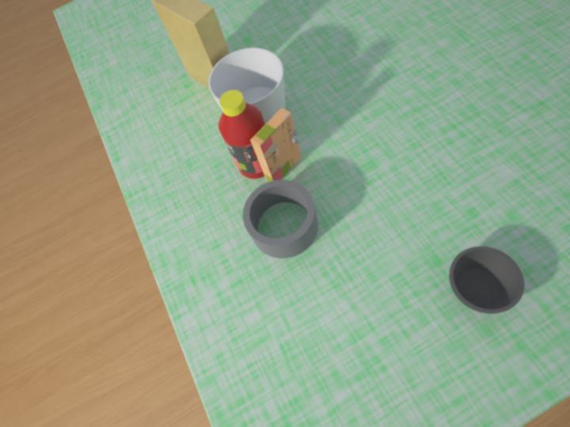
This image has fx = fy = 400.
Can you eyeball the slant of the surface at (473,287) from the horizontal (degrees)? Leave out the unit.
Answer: 0
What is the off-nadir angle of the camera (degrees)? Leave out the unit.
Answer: 28
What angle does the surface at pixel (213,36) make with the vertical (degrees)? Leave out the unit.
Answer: 0
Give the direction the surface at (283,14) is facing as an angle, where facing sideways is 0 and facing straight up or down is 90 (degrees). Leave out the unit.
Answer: 90
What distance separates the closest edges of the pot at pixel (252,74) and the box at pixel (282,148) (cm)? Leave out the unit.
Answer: 5
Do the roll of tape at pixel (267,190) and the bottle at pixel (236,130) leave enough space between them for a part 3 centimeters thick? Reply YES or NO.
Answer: YES
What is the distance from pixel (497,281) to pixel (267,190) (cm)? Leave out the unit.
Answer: 30
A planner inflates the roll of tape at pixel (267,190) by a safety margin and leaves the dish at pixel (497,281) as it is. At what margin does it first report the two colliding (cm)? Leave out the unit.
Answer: 17
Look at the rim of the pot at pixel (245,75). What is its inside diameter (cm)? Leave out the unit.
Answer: 11
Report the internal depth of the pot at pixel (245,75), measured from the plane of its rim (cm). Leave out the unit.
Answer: 7
